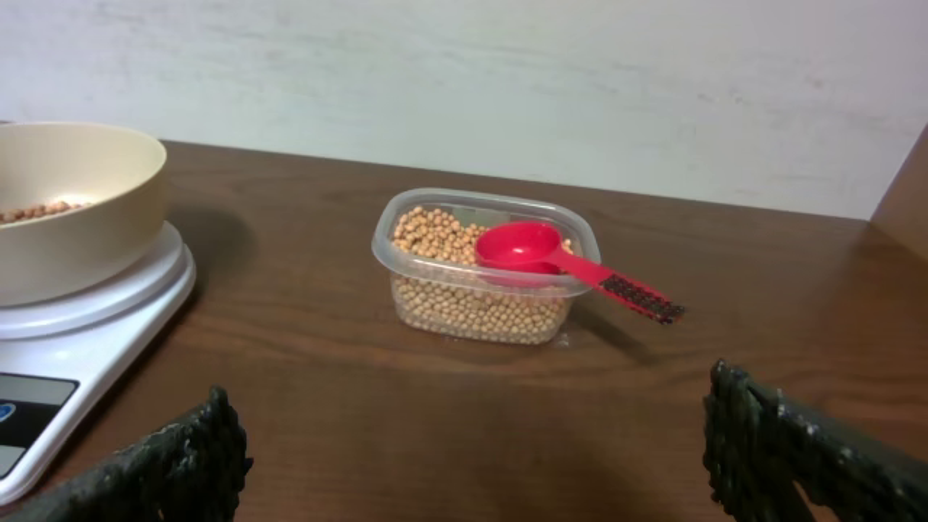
Counting only the direction the gripper points, the bowl seen at (79, 164) is ahead of the jaw tips by 0.277 metres.
Only counting the approach direction, the scoop seen at (519, 245) is forward of the fingertip plane by 0.242 metres.
Ignoring sideways offset, the scale seen at (76, 338) is ahead of the fingertips along the gripper's axis by 0.162 metres.
To bring the tool in line with the bowl seen at (79, 164), nudge it left.
